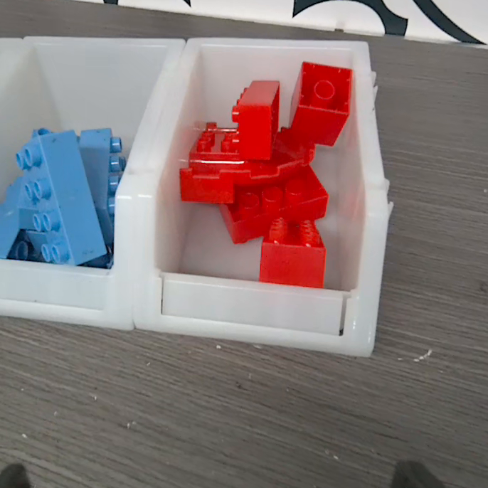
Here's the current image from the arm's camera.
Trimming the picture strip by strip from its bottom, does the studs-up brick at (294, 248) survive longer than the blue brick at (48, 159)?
No.

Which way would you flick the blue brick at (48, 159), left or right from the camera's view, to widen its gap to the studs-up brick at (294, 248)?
Left.

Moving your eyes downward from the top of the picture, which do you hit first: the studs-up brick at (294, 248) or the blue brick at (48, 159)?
The blue brick.

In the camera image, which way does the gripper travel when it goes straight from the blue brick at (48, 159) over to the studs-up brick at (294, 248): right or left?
Right.

